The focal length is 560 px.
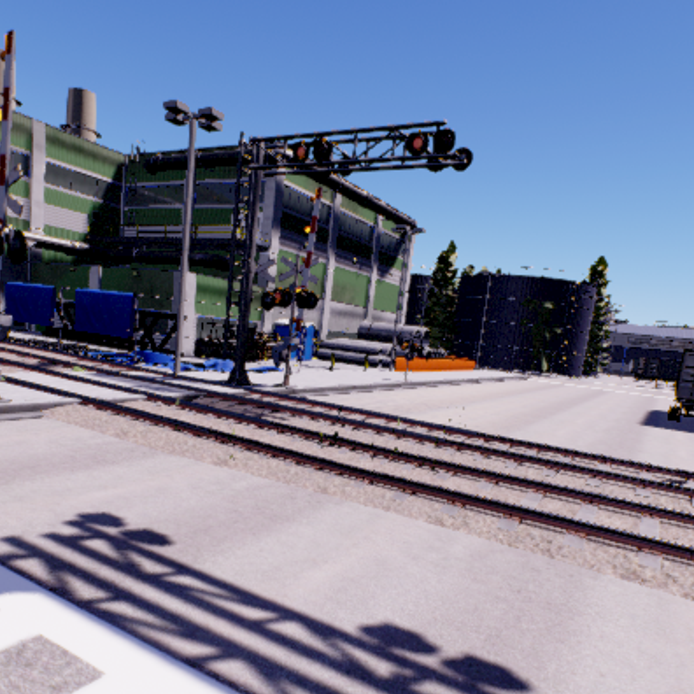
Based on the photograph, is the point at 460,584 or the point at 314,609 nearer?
the point at 314,609

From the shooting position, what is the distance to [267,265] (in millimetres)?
21651

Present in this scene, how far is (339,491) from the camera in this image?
919cm

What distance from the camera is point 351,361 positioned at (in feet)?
151

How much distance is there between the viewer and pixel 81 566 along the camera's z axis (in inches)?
216

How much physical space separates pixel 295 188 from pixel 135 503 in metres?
38.7

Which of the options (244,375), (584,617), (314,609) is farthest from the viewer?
(244,375)

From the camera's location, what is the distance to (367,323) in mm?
52711

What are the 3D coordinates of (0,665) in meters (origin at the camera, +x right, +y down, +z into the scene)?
(-2.54, 2.34, 3.78)

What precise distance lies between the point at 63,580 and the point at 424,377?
1322 inches

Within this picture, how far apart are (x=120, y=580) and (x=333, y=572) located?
2267mm

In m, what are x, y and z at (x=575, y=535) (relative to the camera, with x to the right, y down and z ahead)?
(3.29, 2.74, 7.87)

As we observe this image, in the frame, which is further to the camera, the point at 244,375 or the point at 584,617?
the point at 244,375

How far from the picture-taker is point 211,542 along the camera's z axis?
650 cm

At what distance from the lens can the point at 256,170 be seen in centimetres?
2113

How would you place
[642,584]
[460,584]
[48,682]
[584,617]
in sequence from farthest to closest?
1. [642,584]
2. [460,584]
3. [584,617]
4. [48,682]

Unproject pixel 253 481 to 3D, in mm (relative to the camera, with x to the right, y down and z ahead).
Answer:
(-1613, 2328, 9358)

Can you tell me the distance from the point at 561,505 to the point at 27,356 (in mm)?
20877

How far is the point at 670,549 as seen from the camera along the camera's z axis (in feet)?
24.5

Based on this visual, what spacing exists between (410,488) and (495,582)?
10.2 ft

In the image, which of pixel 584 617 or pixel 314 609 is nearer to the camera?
pixel 314 609

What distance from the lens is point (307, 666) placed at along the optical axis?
421cm

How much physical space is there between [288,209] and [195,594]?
131 feet
